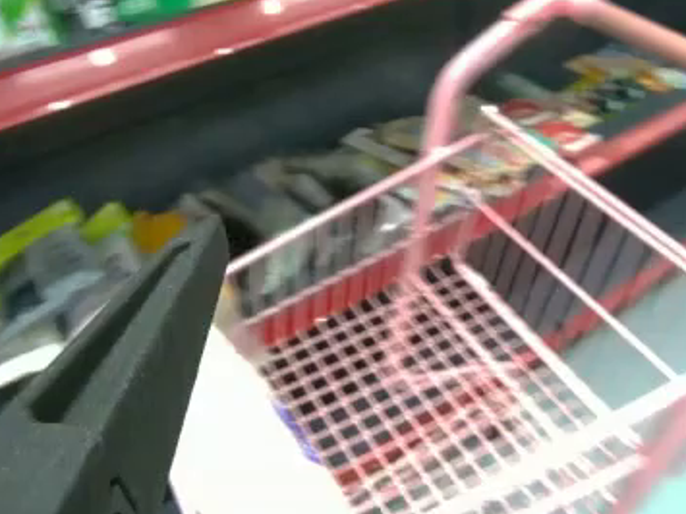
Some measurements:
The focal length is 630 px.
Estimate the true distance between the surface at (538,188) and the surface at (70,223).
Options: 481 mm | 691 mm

691 mm

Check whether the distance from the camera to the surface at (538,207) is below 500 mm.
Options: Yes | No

No

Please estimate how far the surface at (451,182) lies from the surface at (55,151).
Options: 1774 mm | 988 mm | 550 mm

550 mm

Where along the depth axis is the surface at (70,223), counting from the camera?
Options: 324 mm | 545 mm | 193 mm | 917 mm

917 mm

